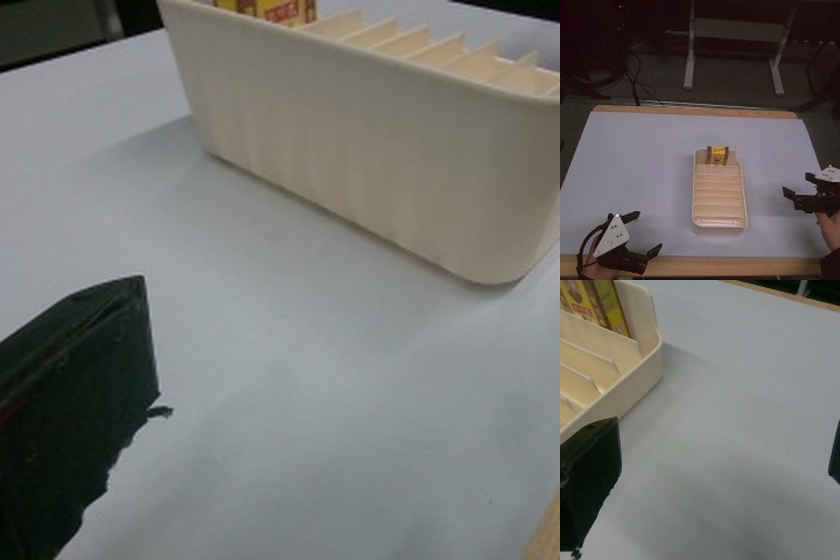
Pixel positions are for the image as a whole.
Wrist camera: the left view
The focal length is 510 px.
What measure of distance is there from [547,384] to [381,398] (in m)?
0.063

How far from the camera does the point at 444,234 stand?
208 millimetres

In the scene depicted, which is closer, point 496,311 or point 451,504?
point 451,504

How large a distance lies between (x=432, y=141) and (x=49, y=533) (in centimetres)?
16.6

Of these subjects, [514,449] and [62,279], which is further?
[62,279]

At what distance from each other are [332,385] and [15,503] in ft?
0.448

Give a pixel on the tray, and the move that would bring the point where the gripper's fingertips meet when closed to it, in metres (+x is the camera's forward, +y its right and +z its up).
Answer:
[409, 141], offset (0.080, 0.024, 0.061)

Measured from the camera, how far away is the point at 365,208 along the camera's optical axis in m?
0.237

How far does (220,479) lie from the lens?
167 mm

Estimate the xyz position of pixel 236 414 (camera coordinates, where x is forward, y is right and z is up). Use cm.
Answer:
(18.4, -1.5, -4.8)

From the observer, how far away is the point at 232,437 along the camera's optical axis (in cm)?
17.8

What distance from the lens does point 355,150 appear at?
21.7 cm

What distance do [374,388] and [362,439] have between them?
22 mm

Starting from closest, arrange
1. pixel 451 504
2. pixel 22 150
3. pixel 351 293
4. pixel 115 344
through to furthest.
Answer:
1. pixel 115 344
2. pixel 451 504
3. pixel 351 293
4. pixel 22 150

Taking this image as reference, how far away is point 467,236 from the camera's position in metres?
0.199

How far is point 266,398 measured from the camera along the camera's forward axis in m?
0.188

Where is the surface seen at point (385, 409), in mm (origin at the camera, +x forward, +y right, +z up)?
(178, 38, -46)

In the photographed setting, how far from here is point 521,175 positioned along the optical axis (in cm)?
16.8
